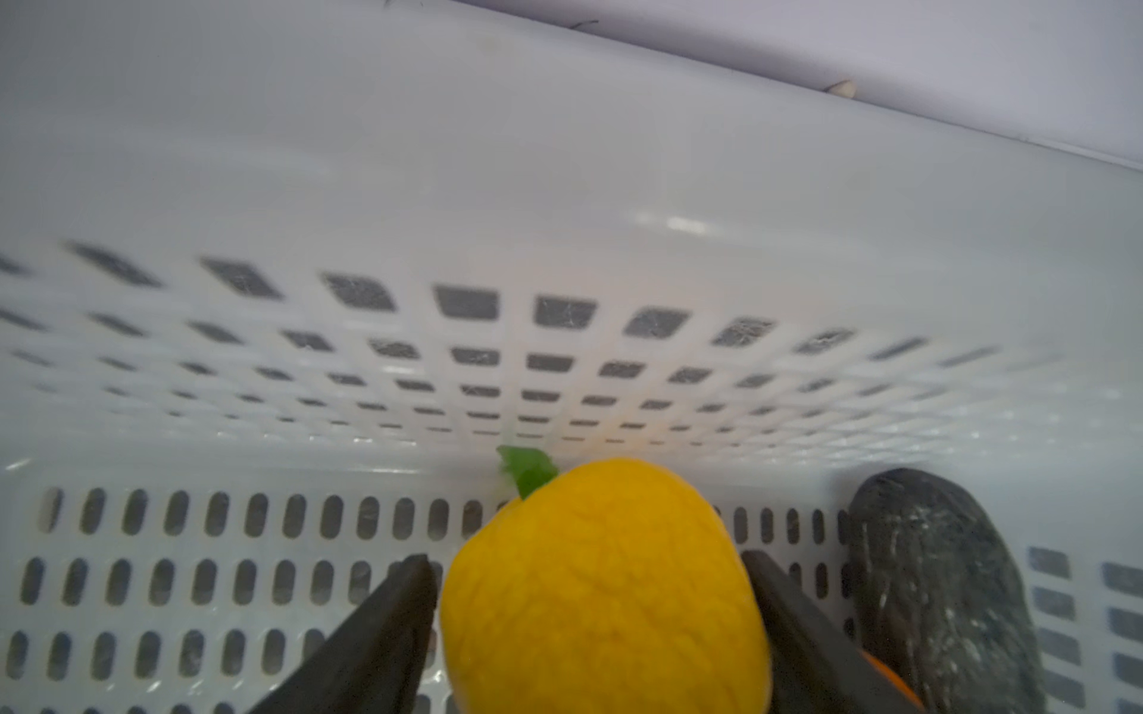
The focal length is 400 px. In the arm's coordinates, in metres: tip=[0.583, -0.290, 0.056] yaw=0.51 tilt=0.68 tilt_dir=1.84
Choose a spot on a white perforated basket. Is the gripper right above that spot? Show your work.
White perforated basket: at (244, 325)
Going straight down, the gripper lands at: (558, 555)
Offset right in the image ≈ -0.049 m
Offset up in the image ≈ 0.045 m
Image right, in the arm's axes = (cos(yaw), sin(yaw)) = (cos(0.51), sin(0.51)) = (0.873, 0.488)
Image up, in the arm's axes = (-sin(yaw), cos(yaw)) = (-0.488, 0.873)
Move = offset right × image right + offset up × image up = -0.049 × (0.873, 0.488) + 0.045 × (-0.488, 0.873) = (-0.065, 0.015) m
Target = tip + move = (0.583, -0.290) + (-0.065, 0.015) = (0.518, -0.275) m
Length of the move = √((-0.065)² + 0.015²) = 0.067 m
Lined up (within 0.02 m)? 0.067 ≥ 0.02, so no
